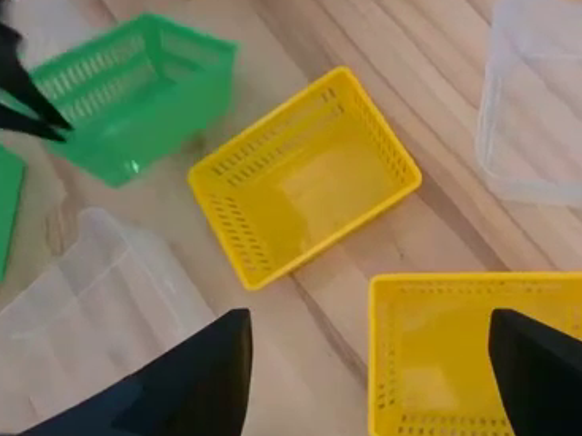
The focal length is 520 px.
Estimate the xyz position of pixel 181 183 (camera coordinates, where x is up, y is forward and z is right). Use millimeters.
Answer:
(32, 484, -100)

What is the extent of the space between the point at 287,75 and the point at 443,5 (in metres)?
0.147

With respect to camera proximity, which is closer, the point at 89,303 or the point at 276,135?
the point at 276,135

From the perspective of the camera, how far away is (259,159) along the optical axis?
0.439 metres

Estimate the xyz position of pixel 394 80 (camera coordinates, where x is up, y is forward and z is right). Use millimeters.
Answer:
(117, 438, 89)

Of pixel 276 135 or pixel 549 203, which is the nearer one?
pixel 549 203

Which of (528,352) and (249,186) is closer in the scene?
(528,352)

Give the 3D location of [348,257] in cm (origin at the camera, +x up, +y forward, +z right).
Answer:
(-3.3, 42.1, 4.8)

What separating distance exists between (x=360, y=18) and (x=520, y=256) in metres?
0.248

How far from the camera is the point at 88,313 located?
48.8 centimetres

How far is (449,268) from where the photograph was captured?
39.4cm

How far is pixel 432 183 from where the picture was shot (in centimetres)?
41.1

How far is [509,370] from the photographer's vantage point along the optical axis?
0.305 feet

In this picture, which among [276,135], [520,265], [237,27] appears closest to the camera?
[520,265]

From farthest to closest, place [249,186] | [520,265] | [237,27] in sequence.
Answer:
1. [237,27]
2. [249,186]
3. [520,265]

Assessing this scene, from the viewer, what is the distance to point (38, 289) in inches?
20.06

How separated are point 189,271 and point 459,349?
239mm

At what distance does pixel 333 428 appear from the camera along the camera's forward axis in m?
0.398

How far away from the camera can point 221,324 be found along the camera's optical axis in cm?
9.6

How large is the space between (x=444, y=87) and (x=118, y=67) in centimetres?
27.5

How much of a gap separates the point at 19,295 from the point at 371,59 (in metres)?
0.402

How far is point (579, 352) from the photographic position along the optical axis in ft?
0.257

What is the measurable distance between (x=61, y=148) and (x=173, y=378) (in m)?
0.343
